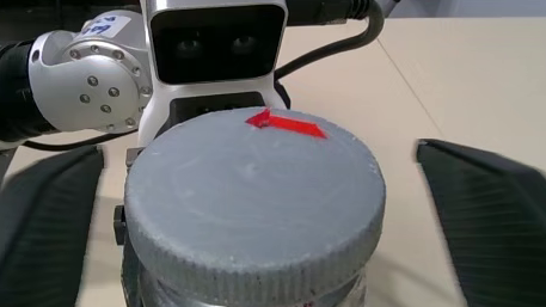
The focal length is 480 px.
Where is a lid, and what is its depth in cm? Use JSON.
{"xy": [249, 215], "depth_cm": 7.6}
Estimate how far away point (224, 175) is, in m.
0.08
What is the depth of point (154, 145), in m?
0.09
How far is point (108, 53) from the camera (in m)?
0.24
